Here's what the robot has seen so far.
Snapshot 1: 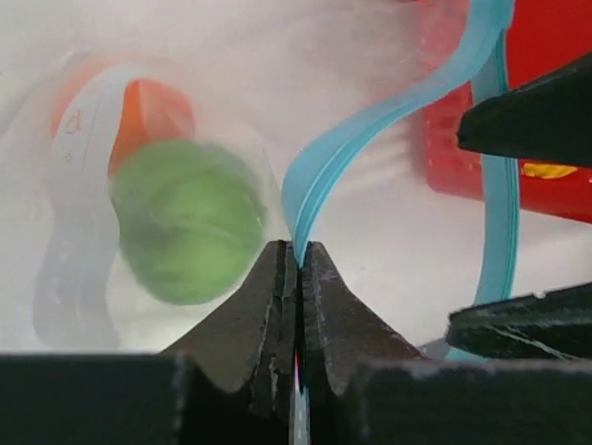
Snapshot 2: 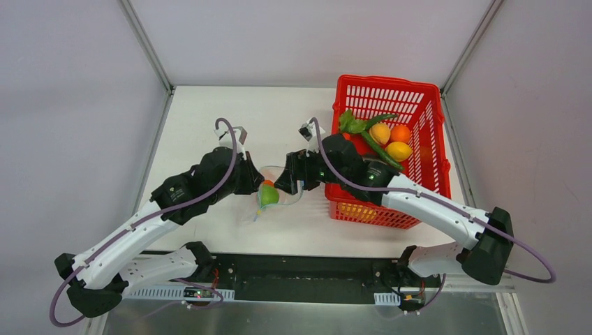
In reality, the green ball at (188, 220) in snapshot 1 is 91 mm wide.
